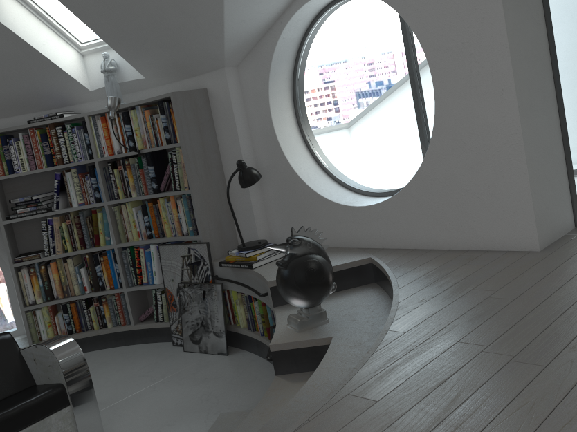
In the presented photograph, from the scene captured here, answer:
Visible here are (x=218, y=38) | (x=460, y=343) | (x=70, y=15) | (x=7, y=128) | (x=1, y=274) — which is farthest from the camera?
(x=1, y=274)

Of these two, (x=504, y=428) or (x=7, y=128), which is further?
(x=7, y=128)

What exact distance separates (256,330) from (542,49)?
278cm

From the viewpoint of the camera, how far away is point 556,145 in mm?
3595

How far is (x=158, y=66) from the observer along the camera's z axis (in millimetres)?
4964

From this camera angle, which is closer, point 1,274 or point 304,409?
point 304,409

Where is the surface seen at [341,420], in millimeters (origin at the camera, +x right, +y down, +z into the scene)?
(170, 652, 1989)

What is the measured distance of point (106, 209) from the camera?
17.5 ft

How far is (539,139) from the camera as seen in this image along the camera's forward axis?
136 inches

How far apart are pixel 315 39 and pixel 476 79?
102 ft

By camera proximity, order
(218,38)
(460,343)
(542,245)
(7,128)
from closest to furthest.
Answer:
(460,343) → (542,245) → (218,38) → (7,128)

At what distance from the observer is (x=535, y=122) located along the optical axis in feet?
11.2

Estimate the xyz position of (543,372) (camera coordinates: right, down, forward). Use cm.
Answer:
(84, 52, 202)

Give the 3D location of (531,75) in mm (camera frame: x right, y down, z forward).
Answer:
(1383, -798, 3400)

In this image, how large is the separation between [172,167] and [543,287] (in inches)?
122

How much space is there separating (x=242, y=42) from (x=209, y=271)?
1.78 m

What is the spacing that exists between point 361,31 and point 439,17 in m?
31.2

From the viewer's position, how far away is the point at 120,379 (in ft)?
15.5

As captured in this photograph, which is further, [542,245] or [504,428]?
[542,245]

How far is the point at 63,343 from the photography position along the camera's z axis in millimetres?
3675

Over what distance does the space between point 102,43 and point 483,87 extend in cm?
334

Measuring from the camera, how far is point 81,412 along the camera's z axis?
11.9 feet

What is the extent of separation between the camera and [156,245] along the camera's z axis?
523cm
